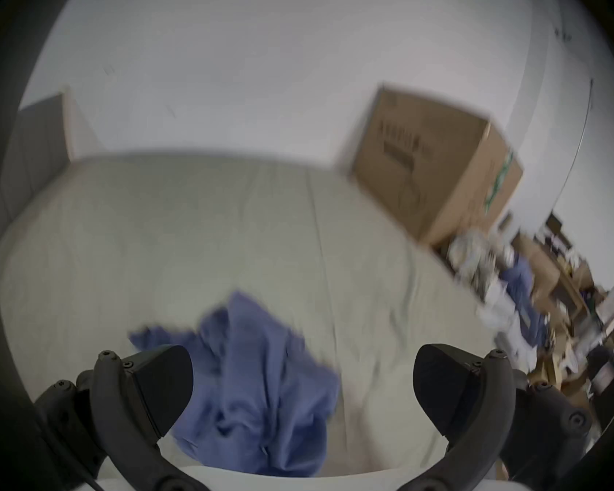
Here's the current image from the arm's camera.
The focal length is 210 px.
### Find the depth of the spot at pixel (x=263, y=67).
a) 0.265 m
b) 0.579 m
b

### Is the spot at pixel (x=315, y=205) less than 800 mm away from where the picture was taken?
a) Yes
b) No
a

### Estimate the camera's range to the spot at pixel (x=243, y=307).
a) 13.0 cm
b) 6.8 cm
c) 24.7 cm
c

